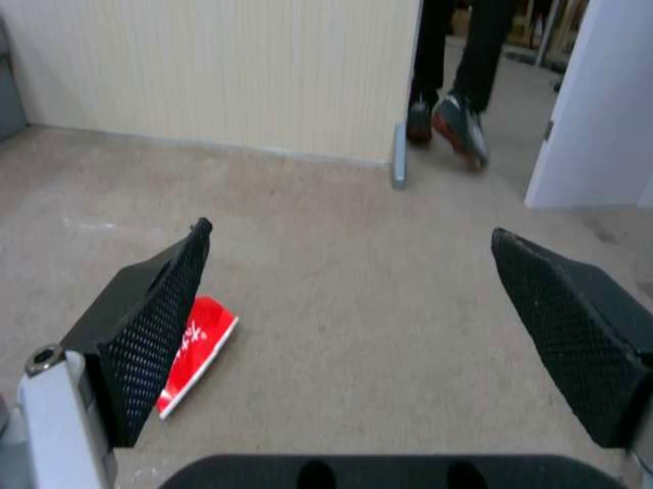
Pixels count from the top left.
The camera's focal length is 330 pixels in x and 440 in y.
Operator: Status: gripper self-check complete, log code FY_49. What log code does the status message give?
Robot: The log code is FY_49.
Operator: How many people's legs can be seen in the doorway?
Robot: The legs of one person can be seen.
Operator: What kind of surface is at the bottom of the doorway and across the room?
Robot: It is a plain, beige-grey floor.
Operator: How far is the spot at pixel <273, 150> from me, looking through this camera, in cm?
Robot: 112 cm
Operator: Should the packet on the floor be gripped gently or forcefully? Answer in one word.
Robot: Gently
Operator: Which lies at the greater depth: the packet at <197, 356> or the spot at pixel <30, 265>?
Robot: The spot at pixel <30, 265>
